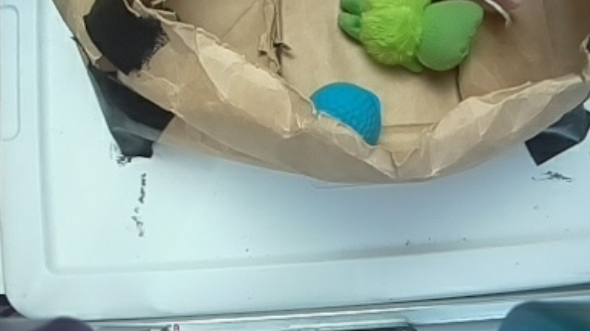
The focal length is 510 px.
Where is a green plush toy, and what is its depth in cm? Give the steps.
Position in the image: (413, 32)
Endpoints: (340, 4), (469, 45)
Span in pixels = sqrt((469 - 340)**2 + (45 - 4)**2) = 135 px
Physical span ~ 7.3 cm
Depth = focal length * physical span / span in pixels = 510 * 7.3 / 135 = 27.6 cm
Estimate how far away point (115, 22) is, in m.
0.172
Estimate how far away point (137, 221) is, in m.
0.291
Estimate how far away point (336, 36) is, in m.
0.286
